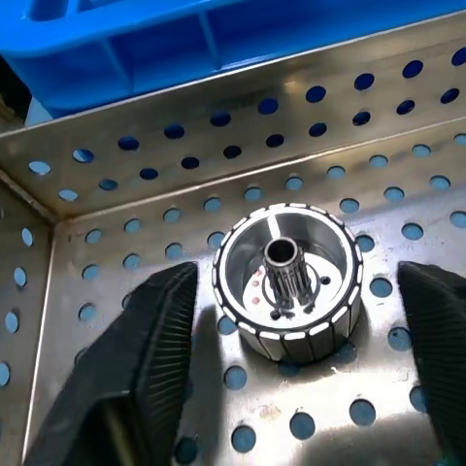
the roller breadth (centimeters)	3
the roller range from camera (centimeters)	9
